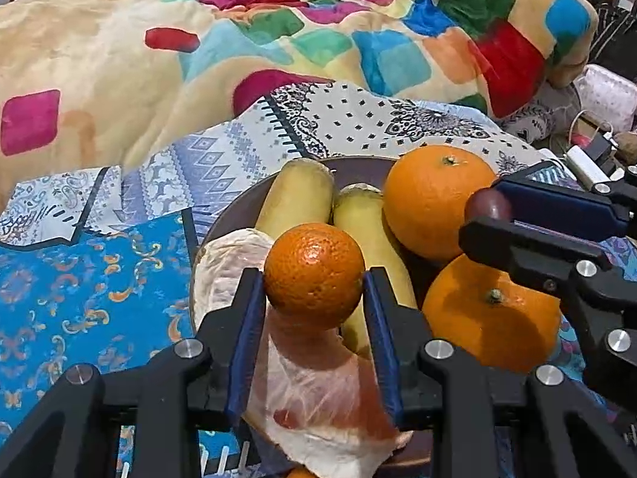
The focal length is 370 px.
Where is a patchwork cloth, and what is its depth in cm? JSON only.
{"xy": [69, 77], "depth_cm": 38.5}
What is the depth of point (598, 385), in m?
0.06
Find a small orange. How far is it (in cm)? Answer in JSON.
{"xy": [314, 268], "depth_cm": 10.9}
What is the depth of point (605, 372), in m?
0.06
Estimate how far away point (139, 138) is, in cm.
37.0
